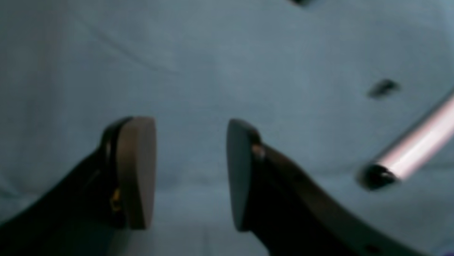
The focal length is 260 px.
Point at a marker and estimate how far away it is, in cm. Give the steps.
Location: (425, 136)
Edge pixels: (420, 118), (444, 145)
Span in the image = √((444 - 420)² + (145 - 118)²) = 36 px
Physical span ≈ 2.7 cm
Depth = focal length × physical span / span in the image = 260 × 2.7 / 36 = 19.5 cm
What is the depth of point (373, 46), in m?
0.209
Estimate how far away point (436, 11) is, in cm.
21.7
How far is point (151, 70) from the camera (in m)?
0.196
